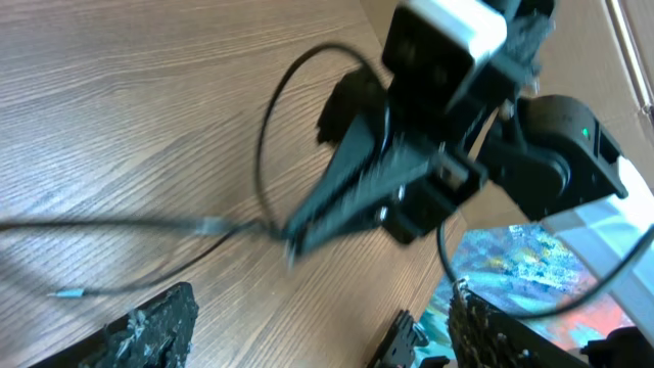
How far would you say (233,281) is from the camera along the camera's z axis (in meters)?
0.458

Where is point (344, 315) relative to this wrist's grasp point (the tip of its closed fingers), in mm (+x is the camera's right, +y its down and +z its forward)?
(30, 195, 484)

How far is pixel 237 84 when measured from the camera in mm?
535

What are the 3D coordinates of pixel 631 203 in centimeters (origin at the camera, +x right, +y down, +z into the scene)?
(19.4, 1.2, 21.0)

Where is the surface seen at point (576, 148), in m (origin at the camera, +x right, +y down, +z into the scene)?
(0.150, -0.021, 0.198)

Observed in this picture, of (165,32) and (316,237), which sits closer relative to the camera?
(316,237)

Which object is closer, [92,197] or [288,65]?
[92,197]

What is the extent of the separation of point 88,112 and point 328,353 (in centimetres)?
48.1

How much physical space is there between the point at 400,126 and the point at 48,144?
382 millimetres

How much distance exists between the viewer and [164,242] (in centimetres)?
40.9

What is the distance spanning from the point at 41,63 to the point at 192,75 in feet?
0.564

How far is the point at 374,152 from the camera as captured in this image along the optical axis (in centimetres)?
17.1

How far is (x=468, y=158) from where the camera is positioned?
18.1 cm

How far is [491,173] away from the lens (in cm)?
22.8

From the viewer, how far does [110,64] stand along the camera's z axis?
16.24 inches

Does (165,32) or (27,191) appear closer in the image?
(27,191)

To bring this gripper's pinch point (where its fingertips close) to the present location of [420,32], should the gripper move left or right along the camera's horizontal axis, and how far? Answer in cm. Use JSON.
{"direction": "right", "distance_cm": 4.0}

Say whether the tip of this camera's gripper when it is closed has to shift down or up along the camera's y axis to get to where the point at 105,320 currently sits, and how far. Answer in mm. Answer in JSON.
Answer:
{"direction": "down", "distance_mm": 112}

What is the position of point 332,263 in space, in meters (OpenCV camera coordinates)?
(0.008, 0.139, 0.586)

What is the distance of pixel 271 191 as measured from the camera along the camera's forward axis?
1.750 ft

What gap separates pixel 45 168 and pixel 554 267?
1086 millimetres

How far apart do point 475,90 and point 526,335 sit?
11.7cm

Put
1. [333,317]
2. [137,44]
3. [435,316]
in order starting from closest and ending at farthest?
[137,44] < [333,317] < [435,316]

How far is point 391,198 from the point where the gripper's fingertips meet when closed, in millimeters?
96

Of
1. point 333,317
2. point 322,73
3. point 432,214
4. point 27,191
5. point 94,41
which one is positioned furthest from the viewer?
point 322,73

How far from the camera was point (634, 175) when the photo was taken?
8.25 inches

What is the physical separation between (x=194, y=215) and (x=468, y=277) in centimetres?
93.5
